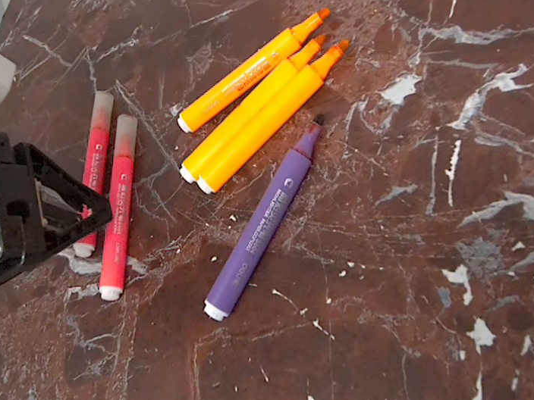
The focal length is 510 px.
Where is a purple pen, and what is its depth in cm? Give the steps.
Position in the image: (288, 176)
Edge pixels: (212, 317), (322, 117)
Size in the image = sqrt((322 - 212)^2 + (317 - 117)^2) = 228 px
Real size ≈ 12.2 cm
Depth = focal length * real size / size in the image = 510 * 12.2 / 228 = 27.3 cm
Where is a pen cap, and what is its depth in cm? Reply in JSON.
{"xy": [127, 126], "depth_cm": 39.8}
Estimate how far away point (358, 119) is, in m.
0.290
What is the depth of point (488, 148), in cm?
24.1
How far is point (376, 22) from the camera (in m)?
0.309
